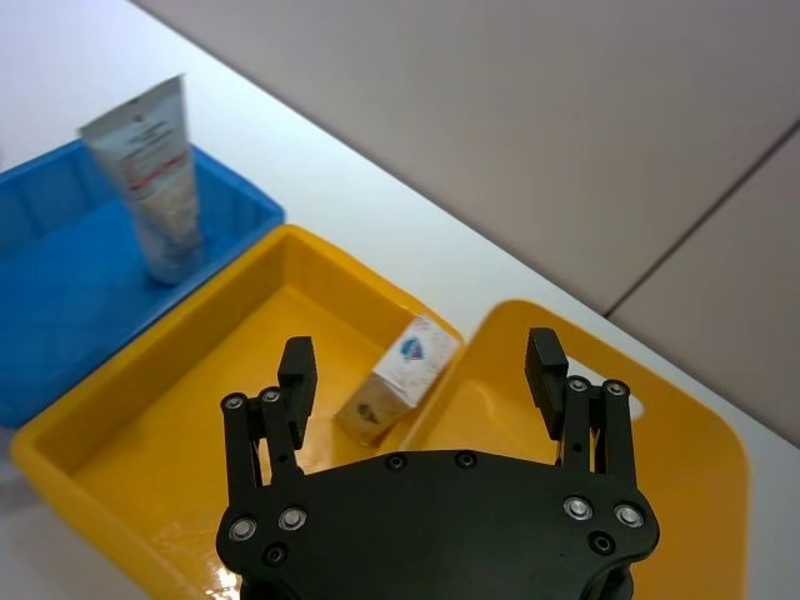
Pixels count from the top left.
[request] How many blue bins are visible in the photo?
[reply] There is one blue bin visible.
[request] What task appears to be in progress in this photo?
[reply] A gripper appears to be positioned to pick up or sort items among the bins.
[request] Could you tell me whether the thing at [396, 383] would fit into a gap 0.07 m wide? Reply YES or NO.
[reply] YES
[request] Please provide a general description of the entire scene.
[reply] A black two-fingered gripper is held over a white surface on which blue and yellow-orange bins are placed beside a pale wall. A tube stands in the blue bin, and a small white box with a blue emblem rests in the adjacent yellow bin.
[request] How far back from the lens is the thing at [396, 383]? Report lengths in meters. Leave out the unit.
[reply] 0.297
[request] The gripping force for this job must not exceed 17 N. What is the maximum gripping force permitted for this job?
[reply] 17 N
